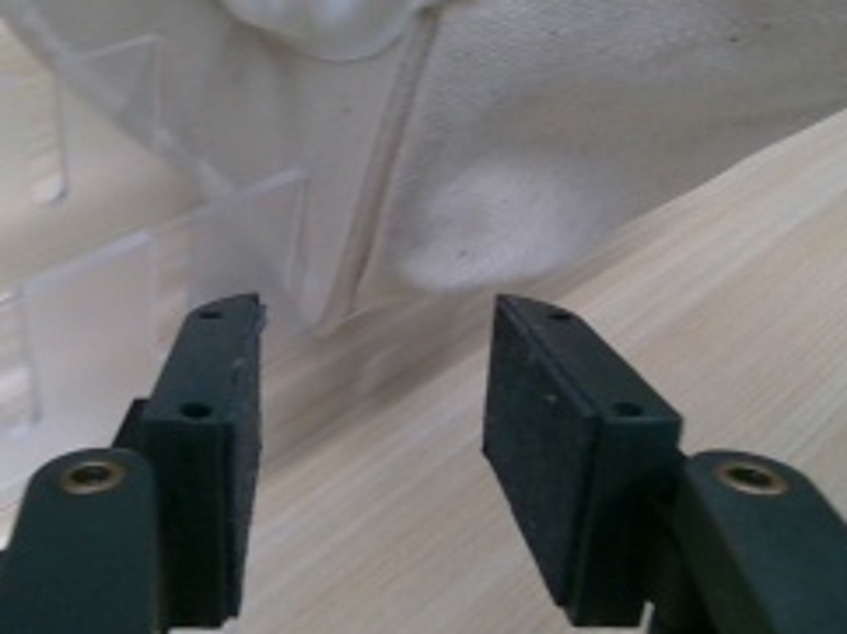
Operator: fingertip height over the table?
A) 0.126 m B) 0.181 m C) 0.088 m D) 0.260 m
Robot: C
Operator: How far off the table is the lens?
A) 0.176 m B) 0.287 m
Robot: A
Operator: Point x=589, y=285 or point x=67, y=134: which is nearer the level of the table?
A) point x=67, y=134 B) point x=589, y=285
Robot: B
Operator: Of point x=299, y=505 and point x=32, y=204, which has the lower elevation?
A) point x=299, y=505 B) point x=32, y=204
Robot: A
